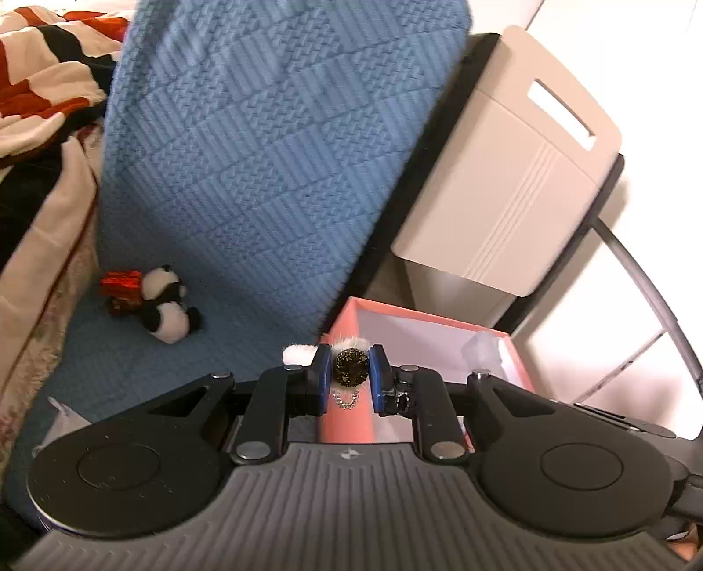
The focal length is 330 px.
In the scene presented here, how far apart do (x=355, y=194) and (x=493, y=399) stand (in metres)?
0.314

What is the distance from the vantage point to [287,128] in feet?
1.053

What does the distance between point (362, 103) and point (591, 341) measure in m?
0.560

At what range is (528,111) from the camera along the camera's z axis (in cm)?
33.1

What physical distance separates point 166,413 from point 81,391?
353 millimetres

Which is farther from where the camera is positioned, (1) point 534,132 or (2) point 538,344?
(2) point 538,344

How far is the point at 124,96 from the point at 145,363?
0.323 meters

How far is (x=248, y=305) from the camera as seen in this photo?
1.506 feet

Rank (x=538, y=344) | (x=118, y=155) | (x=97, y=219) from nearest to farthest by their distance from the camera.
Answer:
(x=118, y=155)
(x=97, y=219)
(x=538, y=344)

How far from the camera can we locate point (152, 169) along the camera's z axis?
1.054 feet

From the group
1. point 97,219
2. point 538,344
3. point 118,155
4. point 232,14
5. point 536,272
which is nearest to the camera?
point 232,14

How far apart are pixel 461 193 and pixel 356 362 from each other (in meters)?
0.315

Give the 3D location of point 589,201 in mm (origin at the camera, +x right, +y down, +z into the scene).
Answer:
(385, -121, 424)

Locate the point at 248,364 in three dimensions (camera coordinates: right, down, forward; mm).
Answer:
(-141, 119, 420)

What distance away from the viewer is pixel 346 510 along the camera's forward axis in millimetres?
44

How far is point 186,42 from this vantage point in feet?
0.802

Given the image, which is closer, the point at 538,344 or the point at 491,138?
the point at 491,138

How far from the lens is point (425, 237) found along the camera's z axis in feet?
1.383

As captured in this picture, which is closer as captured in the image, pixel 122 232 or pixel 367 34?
pixel 367 34

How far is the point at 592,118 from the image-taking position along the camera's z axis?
0.340 meters

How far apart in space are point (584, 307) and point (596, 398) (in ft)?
0.601

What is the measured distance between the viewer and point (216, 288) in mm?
440

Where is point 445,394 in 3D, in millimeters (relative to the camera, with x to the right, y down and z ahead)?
(26, 34, 87)
